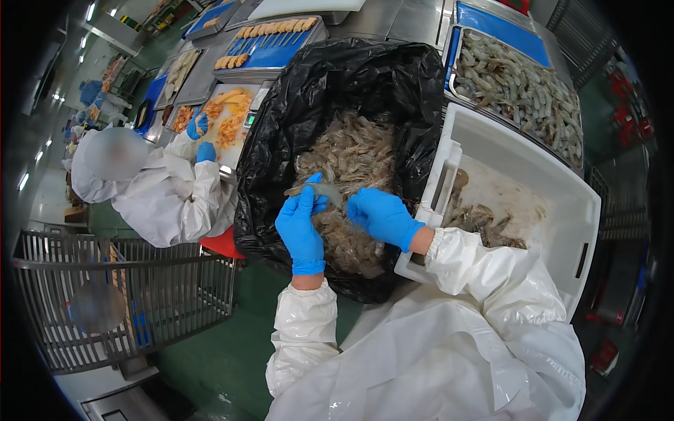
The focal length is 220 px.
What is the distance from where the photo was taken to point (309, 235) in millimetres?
318

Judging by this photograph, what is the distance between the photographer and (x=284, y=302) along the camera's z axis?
31.3 centimetres

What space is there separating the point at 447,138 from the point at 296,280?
40.4 centimetres

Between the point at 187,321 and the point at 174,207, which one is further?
the point at 187,321

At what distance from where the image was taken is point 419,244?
0.311m

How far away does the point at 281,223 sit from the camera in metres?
0.332

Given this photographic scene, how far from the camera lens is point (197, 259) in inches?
41.41

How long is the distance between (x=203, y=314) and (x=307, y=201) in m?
1.335

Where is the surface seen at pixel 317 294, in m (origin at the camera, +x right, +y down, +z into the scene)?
(-0.027, 0.140, 0.322)

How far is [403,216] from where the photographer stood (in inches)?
13.62

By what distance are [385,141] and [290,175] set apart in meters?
0.270

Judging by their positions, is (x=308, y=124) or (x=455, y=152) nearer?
(x=455, y=152)

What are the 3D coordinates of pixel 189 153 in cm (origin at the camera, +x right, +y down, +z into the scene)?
(-62.7, -22.7, 75.4)

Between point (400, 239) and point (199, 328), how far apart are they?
1448mm

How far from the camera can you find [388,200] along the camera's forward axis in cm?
36.6

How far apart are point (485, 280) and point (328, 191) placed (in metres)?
0.290

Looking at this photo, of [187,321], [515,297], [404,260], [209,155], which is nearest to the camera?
[515,297]

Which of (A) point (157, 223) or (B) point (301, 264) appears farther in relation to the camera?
(A) point (157, 223)

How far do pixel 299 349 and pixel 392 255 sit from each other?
0.813ft

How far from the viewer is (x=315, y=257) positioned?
320 mm

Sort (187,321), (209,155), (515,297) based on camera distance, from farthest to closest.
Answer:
(187,321) > (209,155) > (515,297)

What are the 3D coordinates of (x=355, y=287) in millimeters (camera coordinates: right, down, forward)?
(43, 167, 422)

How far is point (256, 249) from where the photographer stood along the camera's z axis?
50.7 cm
